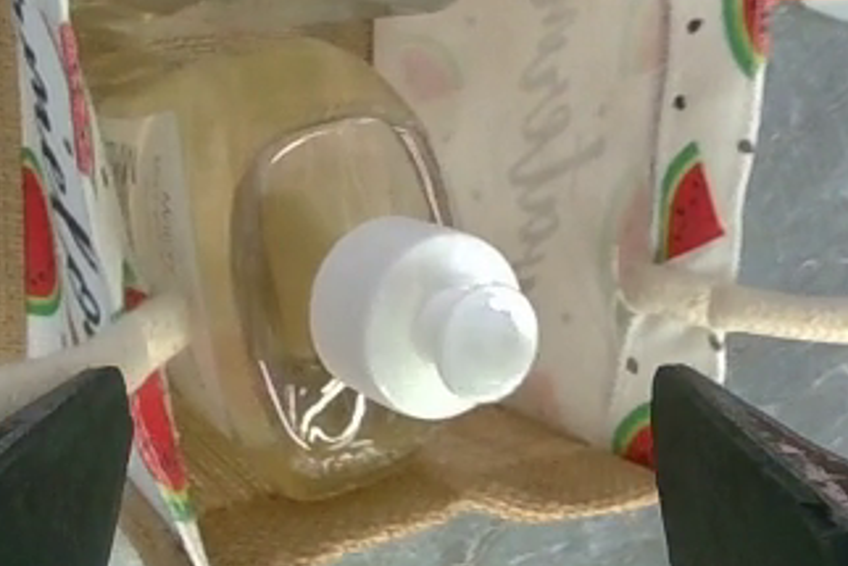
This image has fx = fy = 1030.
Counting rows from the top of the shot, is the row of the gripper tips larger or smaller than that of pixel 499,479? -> Smaller.
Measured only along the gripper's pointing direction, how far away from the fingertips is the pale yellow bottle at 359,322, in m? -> 0.012m.
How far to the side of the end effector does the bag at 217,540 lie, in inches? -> 1.2in left.
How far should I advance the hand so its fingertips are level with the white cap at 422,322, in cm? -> 1.0cm.
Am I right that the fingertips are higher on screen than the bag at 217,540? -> Yes.
